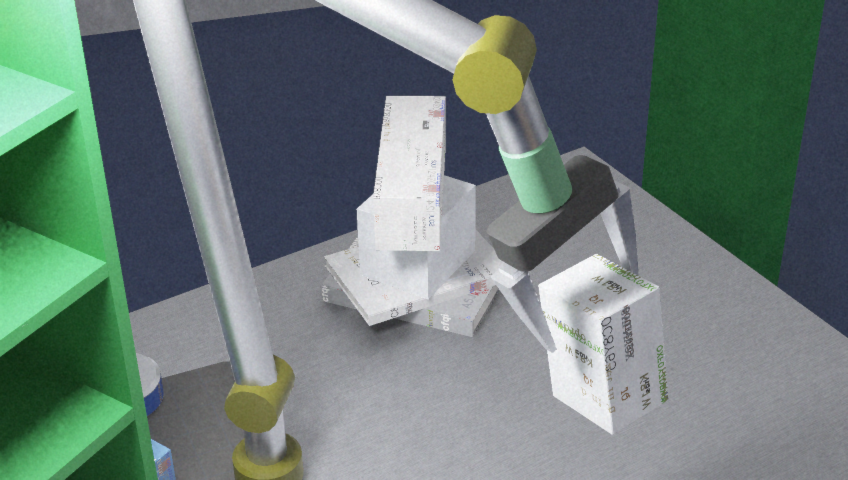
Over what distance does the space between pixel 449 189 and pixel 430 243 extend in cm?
12.0

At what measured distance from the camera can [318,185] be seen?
3.10m

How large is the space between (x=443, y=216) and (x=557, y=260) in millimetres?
210

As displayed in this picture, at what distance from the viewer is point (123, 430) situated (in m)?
1.27

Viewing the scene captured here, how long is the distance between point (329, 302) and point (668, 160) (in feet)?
3.94

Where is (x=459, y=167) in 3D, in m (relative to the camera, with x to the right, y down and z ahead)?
(0.079, -0.162, 3.150)

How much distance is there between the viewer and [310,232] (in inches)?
116.35

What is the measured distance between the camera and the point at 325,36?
12.032 feet

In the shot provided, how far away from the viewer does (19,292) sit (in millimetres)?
1116

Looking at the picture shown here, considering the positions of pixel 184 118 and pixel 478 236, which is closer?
pixel 184 118

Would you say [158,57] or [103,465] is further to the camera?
[103,465]

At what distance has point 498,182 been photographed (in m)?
1.84

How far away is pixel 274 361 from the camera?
52.90 inches

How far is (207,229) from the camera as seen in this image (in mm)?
1215

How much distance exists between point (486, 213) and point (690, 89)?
0.90m

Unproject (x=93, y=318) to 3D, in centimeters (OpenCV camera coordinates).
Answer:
(-28.1, 6.7, 120.1)

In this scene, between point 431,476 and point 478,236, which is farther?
point 478,236
